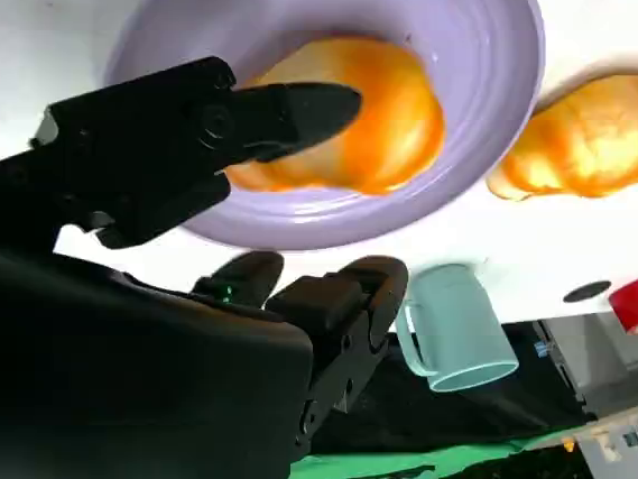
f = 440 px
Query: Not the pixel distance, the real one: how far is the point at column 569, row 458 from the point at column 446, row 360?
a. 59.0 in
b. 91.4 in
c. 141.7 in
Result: c
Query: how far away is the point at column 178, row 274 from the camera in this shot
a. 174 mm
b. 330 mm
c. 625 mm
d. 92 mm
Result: b
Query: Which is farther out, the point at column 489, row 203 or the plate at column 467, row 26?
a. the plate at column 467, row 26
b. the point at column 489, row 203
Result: b
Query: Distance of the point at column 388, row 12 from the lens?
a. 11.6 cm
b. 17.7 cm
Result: b
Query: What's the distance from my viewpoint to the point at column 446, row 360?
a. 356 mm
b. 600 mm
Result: a
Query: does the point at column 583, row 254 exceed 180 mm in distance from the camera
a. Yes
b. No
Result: a
